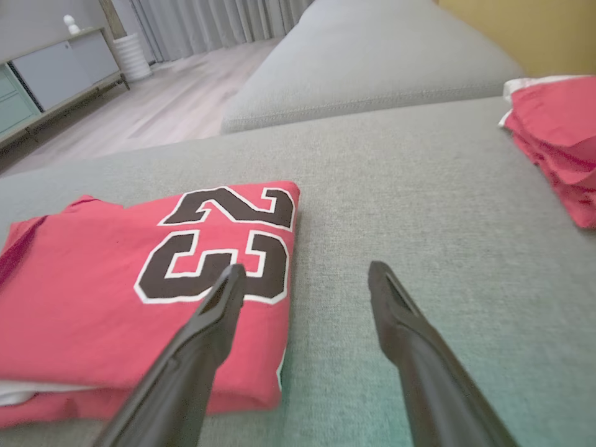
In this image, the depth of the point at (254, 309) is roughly 13.4 centimetres.
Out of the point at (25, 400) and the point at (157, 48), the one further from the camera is the point at (157, 48).
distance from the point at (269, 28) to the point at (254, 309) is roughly 366.9 centimetres
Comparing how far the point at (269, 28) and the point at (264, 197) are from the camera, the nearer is the point at (264, 197).
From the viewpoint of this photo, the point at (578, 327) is 12.7 centimetres away.
